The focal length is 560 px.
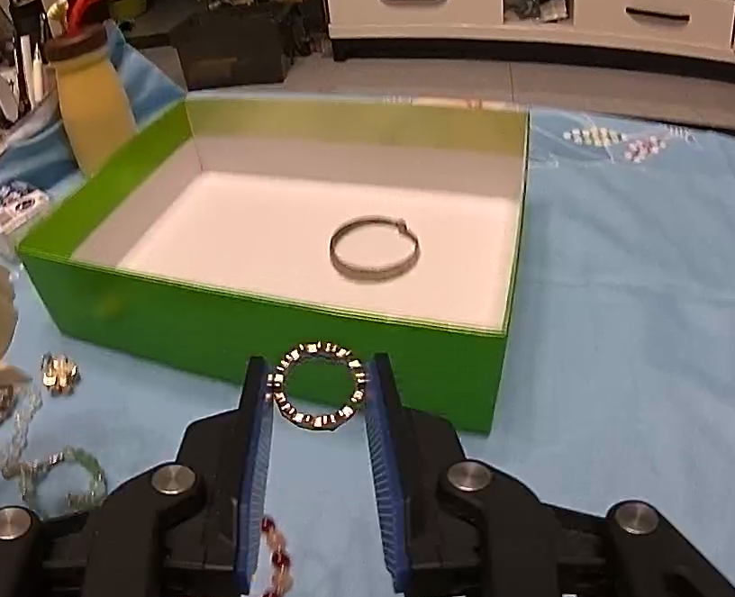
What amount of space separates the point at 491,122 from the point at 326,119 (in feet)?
0.396

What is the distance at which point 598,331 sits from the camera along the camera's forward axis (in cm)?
30.0

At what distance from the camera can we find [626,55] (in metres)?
1.633

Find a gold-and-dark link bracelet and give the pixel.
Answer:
(316, 384)

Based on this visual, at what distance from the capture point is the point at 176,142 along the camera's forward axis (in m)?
0.416

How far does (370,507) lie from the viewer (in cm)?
23.7

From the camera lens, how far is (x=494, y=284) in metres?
0.332

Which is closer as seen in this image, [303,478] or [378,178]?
[303,478]

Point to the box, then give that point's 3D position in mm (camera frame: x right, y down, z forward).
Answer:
[260,317], at (-47, 9, 242)

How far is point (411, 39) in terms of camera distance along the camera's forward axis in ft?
5.780

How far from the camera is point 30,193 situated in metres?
0.405

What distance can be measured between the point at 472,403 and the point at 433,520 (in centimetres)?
17.4

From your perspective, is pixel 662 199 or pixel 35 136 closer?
pixel 662 199

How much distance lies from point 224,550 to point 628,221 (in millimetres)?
379

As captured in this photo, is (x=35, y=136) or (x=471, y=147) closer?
(x=471, y=147)

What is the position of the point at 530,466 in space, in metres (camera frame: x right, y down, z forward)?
(0.076, 0.080, 0.245)

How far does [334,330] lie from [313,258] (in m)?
0.140

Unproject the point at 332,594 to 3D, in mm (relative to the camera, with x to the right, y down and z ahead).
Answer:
(-12, 124, 207)

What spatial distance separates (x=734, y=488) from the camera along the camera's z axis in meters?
0.217

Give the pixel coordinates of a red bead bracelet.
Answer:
(256, 590)

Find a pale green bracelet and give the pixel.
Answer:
(65, 480)
